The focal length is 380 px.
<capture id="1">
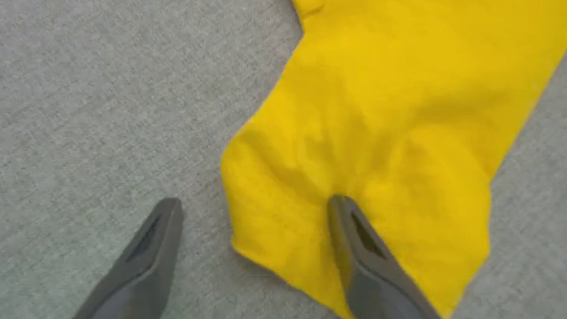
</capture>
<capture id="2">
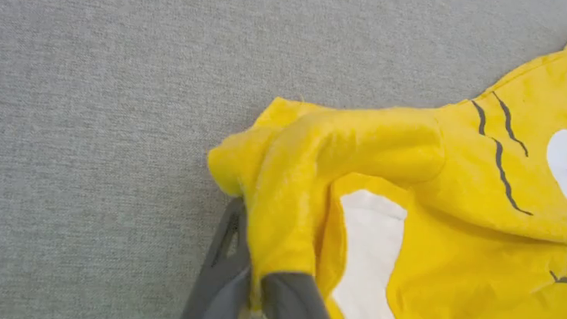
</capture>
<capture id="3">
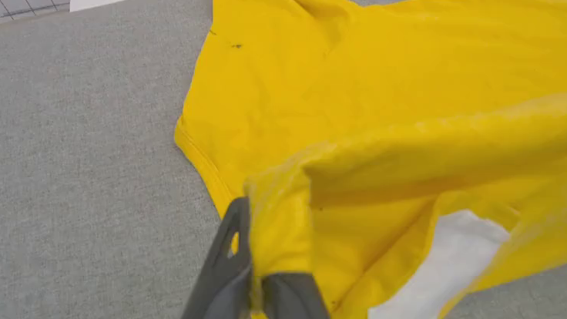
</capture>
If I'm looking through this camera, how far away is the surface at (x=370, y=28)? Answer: 12.0 inches or so.
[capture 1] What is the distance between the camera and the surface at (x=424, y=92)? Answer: About 4.5 inches.
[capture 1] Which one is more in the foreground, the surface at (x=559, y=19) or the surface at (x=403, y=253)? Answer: I'd say the surface at (x=403, y=253).
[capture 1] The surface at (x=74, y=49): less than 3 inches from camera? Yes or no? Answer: No
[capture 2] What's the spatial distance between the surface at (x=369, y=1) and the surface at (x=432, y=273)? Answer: Approximately 7.0 inches.
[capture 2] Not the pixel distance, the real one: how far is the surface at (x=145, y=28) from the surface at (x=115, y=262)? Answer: About 4.5 inches apart.
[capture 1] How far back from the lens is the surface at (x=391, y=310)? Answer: The depth is 2.9 inches.
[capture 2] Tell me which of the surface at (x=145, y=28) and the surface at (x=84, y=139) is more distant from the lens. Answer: The surface at (x=145, y=28) is deeper.
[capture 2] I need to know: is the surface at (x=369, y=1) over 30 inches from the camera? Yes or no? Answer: No
